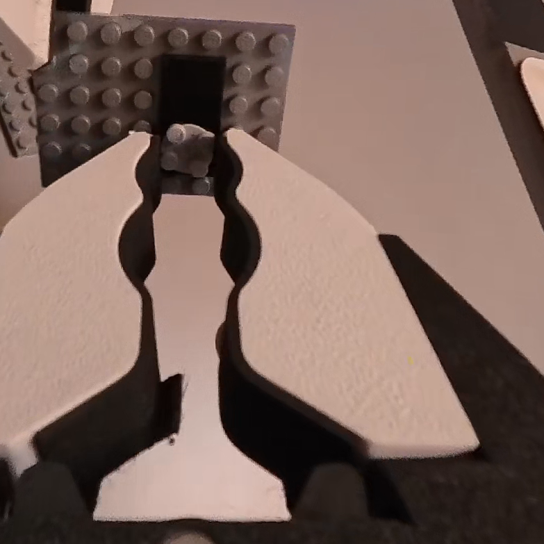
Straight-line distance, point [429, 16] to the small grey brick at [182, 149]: 0.338 m.
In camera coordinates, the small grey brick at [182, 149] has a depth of 0.135 m.
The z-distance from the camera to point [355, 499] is 0.065 m.
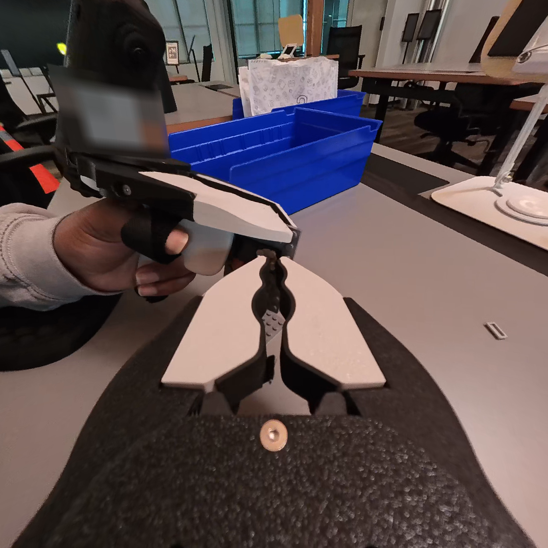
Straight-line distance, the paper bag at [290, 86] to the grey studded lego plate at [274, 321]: 0.592 m.
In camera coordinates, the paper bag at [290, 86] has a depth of 0.549 m.
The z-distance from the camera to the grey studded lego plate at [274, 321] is 0.227 m.
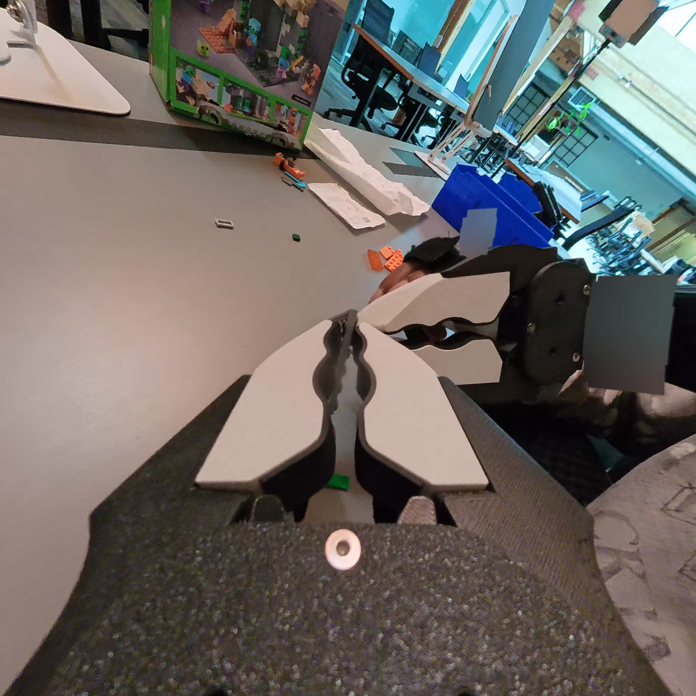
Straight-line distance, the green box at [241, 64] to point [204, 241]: 0.267 m.
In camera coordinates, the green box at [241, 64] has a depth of 0.354 m.
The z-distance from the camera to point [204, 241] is 0.260 m.
